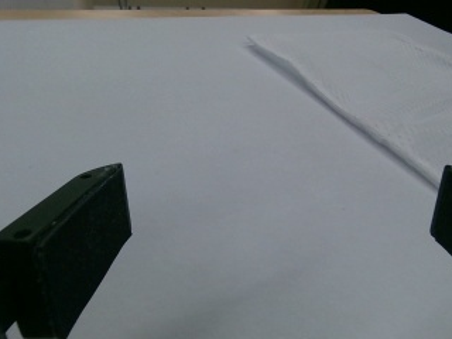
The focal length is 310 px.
Q1. Figure out whether pixel <396, 267> or the bag at pixel <431, 106> is nearer the camera.
Options: the bag at pixel <431, 106> | pixel <396, 267>
A1. pixel <396, 267>

Q2. What's the camera depth reading for pixel <369, 54>?
Options: 39.3 centimeters | 100.9 centimeters | 62.9 centimeters
A2. 39.3 centimeters

Q3. As seen in the photo, which lies farther from the camera: pixel <205, 102> or pixel <314, 304>?
Options: pixel <205, 102> | pixel <314, 304>
A3. pixel <205, 102>

Q4. Distance of the bag at pixel <431, 106> relative to pixel <205, 102>?
Options: 24.1 centimeters | 7.2 centimeters | 13.1 centimeters
A4. 24.1 centimeters

Q5. For the log: distance between pixel <356, 48> and pixel <411, 218>?
Options: 15.4 centimeters | 29.1 centimeters | 54.9 centimeters | 8.1 centimeters
A5. 29.1 centimeters

Q6. How far away does pixel <356, 48> sit from the point where this was shot?
Options: 20.6 centimeters | 40.3 centimeters | 79.1 centimeters
A6. 40.3 centimeters

Q7. Estimate how far pixel <314, 304> lies from pixel <396, 267> in the physical scene.
Options: 8.7 centimeters | 20.0 centimeters | 5.8 centimeters | 13.2 centimeters
A7. 5.8 centimeters

